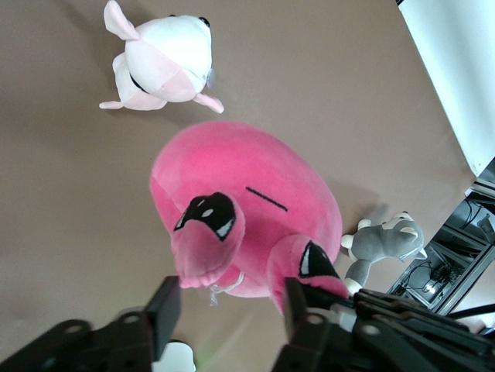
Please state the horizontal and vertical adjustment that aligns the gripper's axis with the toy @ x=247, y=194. You'd move 9 millimetres to the right and 50 millimetres up.
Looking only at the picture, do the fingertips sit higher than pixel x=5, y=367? Yes.
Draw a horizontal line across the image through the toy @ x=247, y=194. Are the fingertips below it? Yes.
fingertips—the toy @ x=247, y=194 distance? I'd put it at 100 millimetres.
